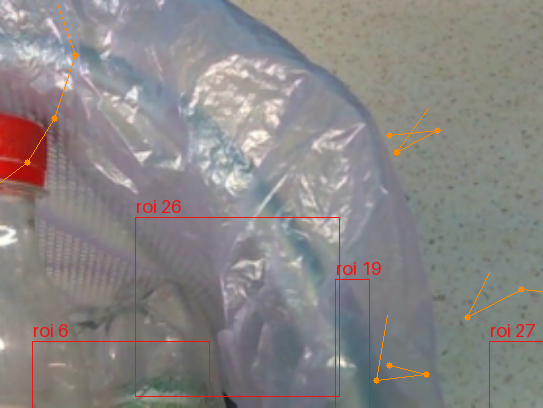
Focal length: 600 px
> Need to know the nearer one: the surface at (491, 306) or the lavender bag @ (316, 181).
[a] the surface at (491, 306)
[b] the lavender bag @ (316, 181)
[b] the lavender bag @ (316, 181)
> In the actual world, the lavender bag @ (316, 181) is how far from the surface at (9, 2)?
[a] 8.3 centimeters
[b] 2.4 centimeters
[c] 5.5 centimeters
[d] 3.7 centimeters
[a] 8.3 centimeters
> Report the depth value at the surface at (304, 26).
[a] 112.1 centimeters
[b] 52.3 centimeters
[b] 52.3 centimeters
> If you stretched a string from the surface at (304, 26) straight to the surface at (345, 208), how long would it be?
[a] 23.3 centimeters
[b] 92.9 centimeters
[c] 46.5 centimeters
[c] 46.5 centimeters
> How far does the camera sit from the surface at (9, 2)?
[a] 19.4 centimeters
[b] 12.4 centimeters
[b] 12.4 centimeters
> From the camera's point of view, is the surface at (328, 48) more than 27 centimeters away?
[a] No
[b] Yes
[b] Yes
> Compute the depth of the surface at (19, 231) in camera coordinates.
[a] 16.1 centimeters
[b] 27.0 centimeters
[a] 16.1 centimeters
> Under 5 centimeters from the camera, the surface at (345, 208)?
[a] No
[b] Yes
[a] No
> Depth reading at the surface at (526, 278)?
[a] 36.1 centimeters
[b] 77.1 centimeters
[a] 36.1 centimeters
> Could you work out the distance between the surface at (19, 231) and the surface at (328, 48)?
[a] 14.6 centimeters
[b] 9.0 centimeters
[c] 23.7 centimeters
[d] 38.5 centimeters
[d] 38.5 centimeters
